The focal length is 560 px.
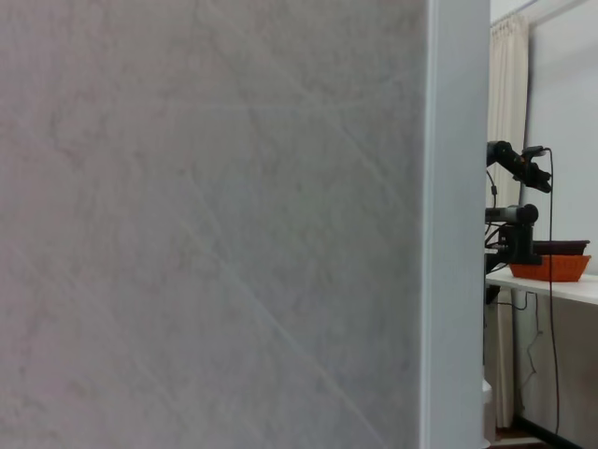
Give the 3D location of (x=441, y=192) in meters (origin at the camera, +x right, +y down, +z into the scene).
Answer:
(0.121, -0.030, 0.505)

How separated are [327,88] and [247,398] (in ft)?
0.89

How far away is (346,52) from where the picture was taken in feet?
1.60

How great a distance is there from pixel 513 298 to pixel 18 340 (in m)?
2.71

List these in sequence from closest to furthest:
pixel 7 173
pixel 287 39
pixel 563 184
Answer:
pixel 7 173, pixel 287 39, pixel 563 184

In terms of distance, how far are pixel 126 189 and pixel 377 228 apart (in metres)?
0.21

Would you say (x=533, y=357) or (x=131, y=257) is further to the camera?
(x=533, y=357)

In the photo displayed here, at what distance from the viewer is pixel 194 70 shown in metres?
0.46

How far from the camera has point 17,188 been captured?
1.397 feet

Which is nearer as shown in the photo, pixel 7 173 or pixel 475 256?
pixel 7 173

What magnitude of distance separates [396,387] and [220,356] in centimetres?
16.1

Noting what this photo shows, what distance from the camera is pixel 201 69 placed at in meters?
0.46

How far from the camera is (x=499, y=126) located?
108.56 inches

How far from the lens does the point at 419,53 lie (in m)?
0.50

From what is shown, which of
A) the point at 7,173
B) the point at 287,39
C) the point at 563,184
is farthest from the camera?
the point at 563,184

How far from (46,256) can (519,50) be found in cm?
268.8

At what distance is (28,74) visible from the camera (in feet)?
1.41

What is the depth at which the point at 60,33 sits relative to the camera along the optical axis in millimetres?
435

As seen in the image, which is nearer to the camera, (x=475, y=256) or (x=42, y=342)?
(x=42, y=342)

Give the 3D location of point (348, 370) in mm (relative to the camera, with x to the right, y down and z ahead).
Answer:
(37, 127, 495)

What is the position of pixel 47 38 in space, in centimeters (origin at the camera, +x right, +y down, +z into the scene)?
(-19.5, -14.2, 43.3)

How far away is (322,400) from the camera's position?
0.49m
